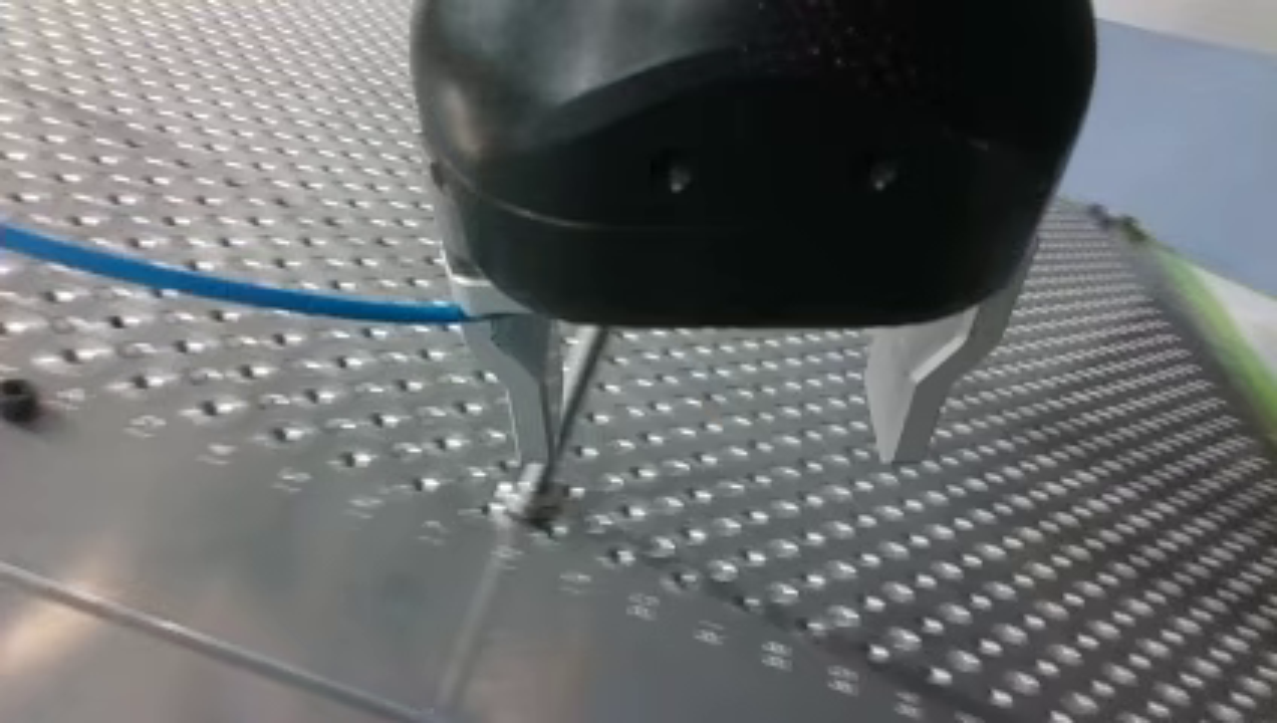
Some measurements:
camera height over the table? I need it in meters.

0.180 metres

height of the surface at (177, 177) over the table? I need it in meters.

0.000 metres

